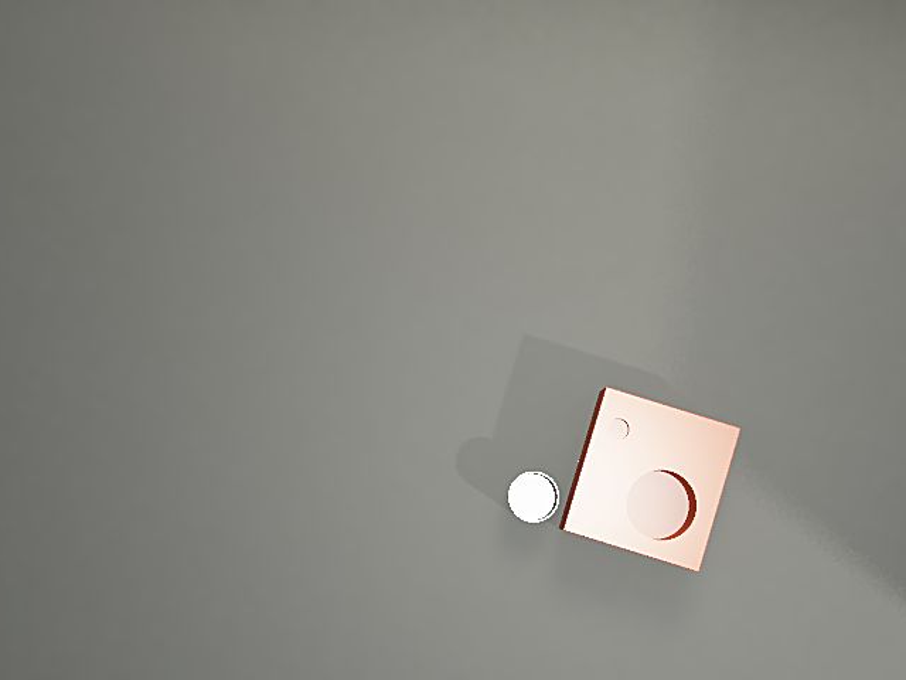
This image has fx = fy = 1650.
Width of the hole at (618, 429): 0.015 m
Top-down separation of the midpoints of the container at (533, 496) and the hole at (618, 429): 0.075 m
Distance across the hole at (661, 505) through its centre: 0.049 m
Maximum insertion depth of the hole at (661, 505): 0.038 m
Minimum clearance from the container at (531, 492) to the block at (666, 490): 0.007 m
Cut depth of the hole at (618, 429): 0.009 m
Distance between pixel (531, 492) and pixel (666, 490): 0.097 m
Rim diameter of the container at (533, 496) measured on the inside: 0.034 m
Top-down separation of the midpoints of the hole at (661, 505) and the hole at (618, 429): 0.060 m
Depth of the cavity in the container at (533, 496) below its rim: 0.026 m
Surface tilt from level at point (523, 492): 0°
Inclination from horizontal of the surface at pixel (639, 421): 0°
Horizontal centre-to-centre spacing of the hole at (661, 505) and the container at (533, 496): 0.088 m
